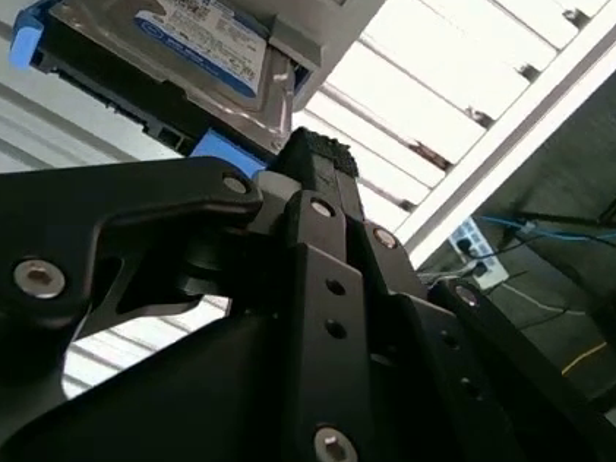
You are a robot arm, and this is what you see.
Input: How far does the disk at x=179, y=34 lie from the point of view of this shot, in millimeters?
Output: The camera is 244 mm from the disk at x=179, y=34.
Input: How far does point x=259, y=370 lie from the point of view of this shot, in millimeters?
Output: The camera is 81 mm from point x=259, y=370.
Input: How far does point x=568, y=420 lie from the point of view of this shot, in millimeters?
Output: The camera is 97 mm from point x=568, y=420.
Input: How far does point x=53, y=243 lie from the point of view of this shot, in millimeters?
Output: The camera is 77 mm from point x=53, y=243.
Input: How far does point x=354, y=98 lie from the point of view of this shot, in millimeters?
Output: The camera is 374 mm from point x=354, y=98.
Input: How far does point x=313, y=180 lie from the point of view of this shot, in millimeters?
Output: The camera is 139 mm from point x=313, y=180.
